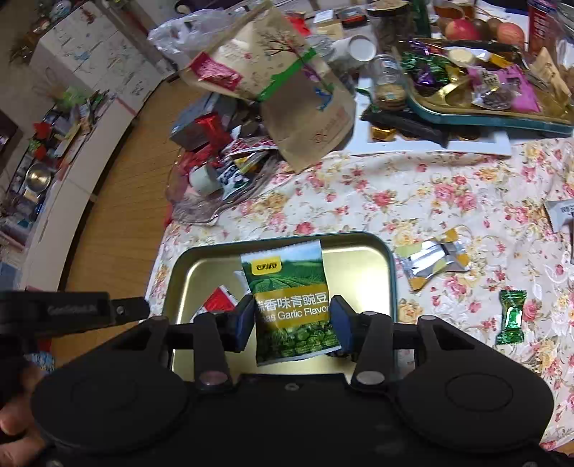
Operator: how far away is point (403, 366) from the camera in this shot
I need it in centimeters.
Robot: Approx. 23.1 cm.
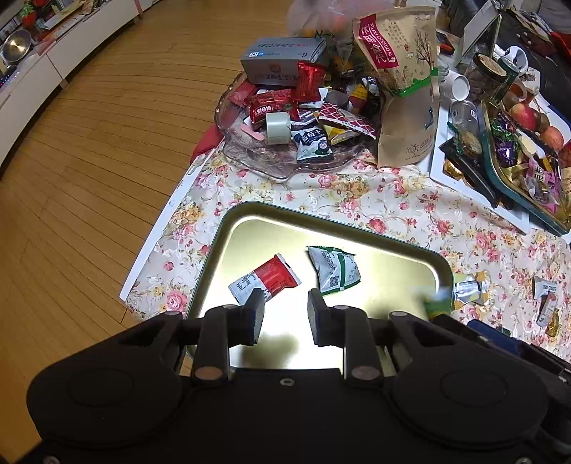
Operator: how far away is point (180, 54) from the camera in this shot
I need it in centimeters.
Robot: Approx. 96.2 cm.
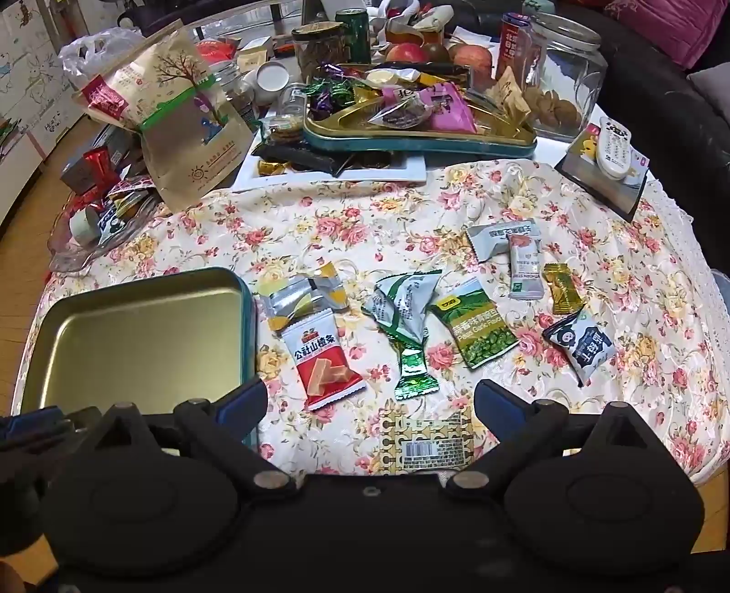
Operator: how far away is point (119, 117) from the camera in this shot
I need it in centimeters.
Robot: Approx. 26.9 cm.
